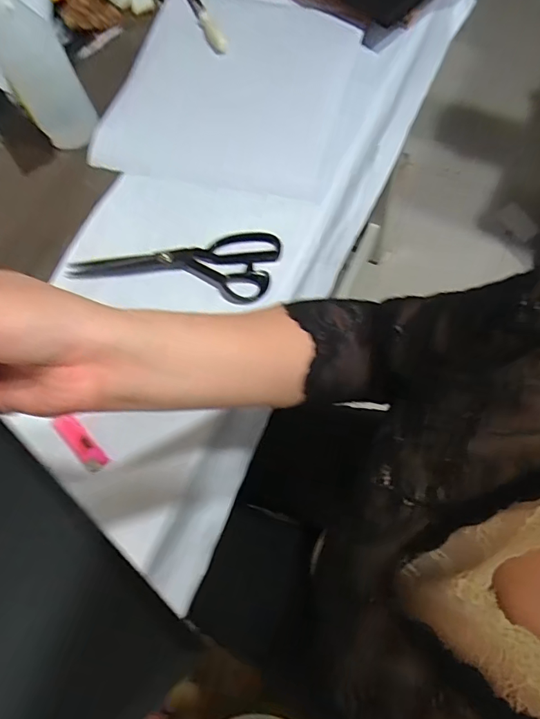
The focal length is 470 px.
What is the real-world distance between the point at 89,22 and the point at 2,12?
0.241 meters

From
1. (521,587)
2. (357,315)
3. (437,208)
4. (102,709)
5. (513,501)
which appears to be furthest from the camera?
(437,208)

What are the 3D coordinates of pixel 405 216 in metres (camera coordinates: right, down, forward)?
(0.369, -0.381, 1.299)

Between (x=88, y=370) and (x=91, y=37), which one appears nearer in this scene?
(x=88, y=370)

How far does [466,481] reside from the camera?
0.838 ft

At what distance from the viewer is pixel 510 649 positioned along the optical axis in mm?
191

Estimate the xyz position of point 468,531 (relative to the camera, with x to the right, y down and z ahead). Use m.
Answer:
(0.105, 0.091, 0.235)

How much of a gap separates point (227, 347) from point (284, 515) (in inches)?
16.40

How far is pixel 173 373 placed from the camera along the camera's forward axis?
0.279 metres

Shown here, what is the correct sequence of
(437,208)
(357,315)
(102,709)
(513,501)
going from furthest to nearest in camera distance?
1. (437,208)
2. (357,315)
3. (513,501)
4. (102,709)

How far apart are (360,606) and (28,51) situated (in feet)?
2.207

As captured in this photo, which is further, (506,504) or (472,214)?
(472,214)

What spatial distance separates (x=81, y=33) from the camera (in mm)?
765

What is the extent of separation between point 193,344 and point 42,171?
525 millimetres

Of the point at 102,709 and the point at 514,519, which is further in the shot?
the point at 514,519

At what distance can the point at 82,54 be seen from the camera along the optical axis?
763mm

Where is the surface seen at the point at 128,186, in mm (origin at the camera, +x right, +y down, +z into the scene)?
(-177, -216, 643)

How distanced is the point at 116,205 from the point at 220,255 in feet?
0.553

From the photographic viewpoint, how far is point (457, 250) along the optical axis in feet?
4.547

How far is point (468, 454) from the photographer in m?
0.262

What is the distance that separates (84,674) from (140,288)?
0.471 metres

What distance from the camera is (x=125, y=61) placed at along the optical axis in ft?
2.578

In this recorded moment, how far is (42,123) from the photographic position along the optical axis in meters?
0.656
